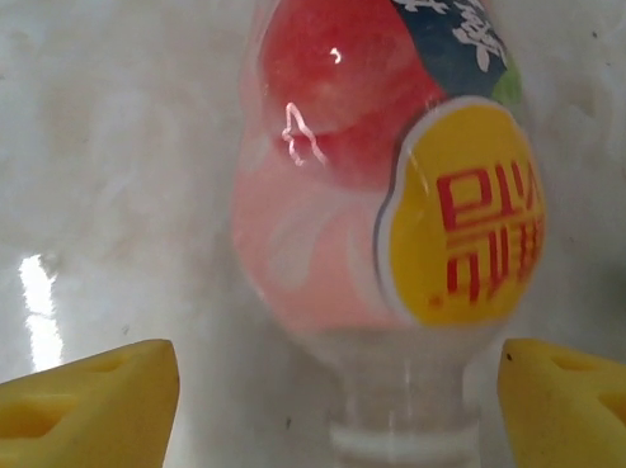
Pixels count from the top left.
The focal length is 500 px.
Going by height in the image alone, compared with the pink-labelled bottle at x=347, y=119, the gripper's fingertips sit lower.
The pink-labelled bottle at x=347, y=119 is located 4.6 cm from the end effector's fingertips.
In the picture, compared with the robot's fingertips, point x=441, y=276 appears higher.
